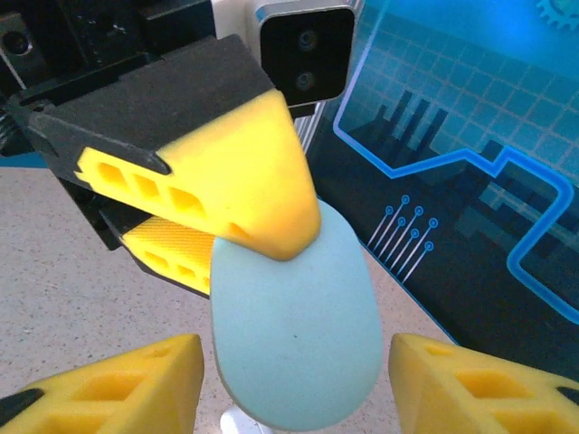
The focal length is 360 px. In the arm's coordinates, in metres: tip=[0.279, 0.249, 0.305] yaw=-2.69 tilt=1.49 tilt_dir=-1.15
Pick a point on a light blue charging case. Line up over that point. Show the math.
Light blue charging case: pixel (298, 325)
Where the gripper would land: (296, 352)
Gap right in the picture: about -0.005 m
Gap up in the picture: about -0.005 m (measured in the arm's xy plane; from this camera angle, the point appears above the landing spot)
Picture right, in the arm's axes = (cos(yaw), sin(yaw)) = (cos(-2.69), sin(-2.69)) = (-0.900, -0.436)
Picture up, in the arm's axes = (-sin(yaw), cos(yaw)) = (0.436, -0.900)
Move = gap right * picture right + gap up * picture up = -0.005 * (-0.900, -0.436) + (-0.005) * (0.436, -0.900) = (0.002, 0.007) m
Goal = tip + move = (0.279, 0.249) + (0.002, 0.007) = (0.281, 0.256) m
Length of the move = sqrt(0.002^2 + 0.007^2) = 0.007 m
Lined up before the move (within 0.02 m)? 0.007 < 0.02, so yes
